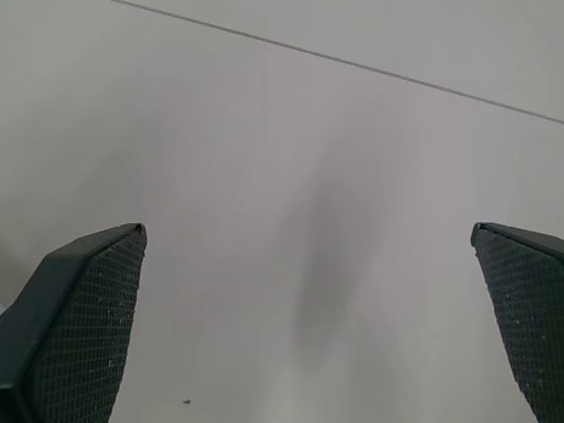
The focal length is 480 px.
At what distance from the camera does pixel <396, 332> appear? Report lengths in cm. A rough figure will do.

16

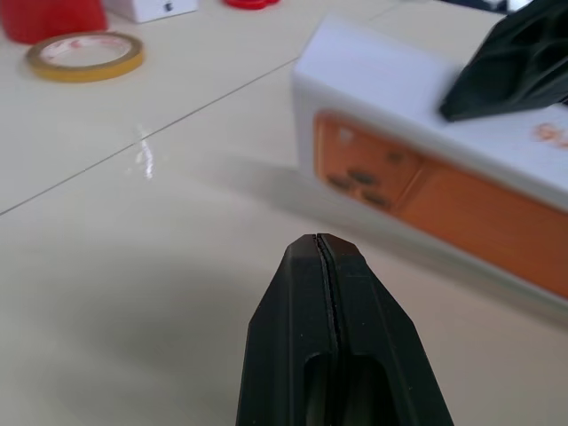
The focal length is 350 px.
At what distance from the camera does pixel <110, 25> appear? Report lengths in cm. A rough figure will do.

40

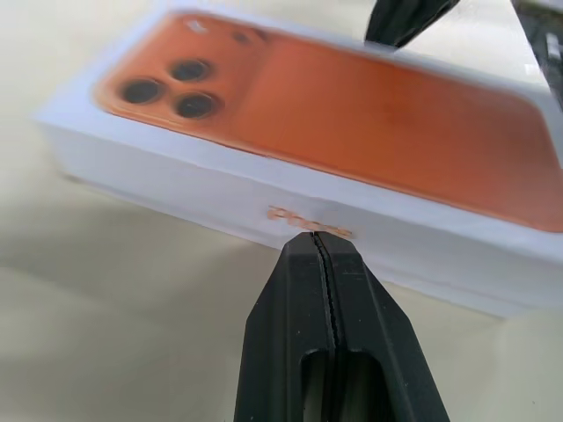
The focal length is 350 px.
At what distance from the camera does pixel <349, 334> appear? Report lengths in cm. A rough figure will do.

6

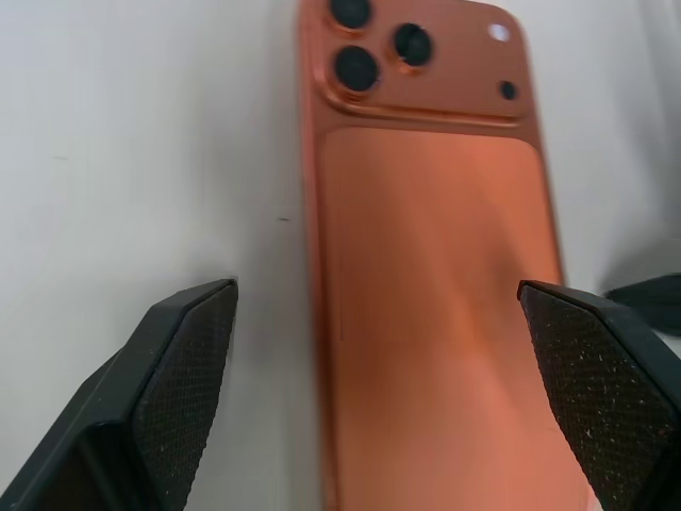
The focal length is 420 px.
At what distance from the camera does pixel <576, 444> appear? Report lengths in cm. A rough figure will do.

8

